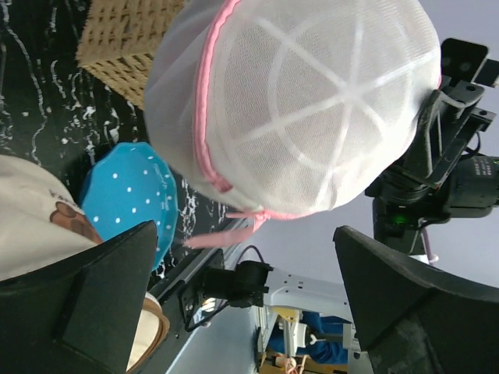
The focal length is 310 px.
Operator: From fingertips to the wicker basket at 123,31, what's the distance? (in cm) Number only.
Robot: 31.7
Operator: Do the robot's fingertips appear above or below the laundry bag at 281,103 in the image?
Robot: below
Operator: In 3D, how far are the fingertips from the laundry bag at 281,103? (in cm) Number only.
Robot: 6.8
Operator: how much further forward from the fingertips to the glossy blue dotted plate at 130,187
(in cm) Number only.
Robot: 20.2
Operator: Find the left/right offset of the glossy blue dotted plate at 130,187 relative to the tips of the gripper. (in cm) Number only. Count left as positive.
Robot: 17.2
